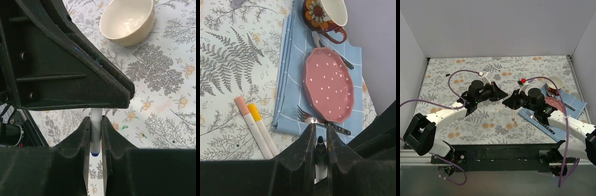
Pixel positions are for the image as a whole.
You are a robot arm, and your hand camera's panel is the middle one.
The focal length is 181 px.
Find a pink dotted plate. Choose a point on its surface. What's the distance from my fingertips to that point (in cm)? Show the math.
Where the fingertips would meet: pixel (321, 128), depth ≈ 14.9 cm
Pink dotted plate: pixel (329, 84), depth ≈ 46.6 cm
Forward = object depth - fingertip depth = 46.6 - 14.9 = 31.7 cm
Right of the fingertips ≈ 1.7 cm
Down from the fingertips ≈ -7.5 cm
Total distance = √(forward² + right² + down²) = √(31.7² + 1.7² + (-7.5)²) = 32.6 cm
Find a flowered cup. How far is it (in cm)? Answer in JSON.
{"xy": [322, 10], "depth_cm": 38.6}
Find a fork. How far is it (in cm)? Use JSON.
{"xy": [302, 115], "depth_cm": 38.5}
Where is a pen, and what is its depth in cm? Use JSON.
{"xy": [320, 147], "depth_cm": 12.6}
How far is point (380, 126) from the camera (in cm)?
15.8
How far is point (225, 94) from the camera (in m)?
0.275
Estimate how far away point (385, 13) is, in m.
0.571
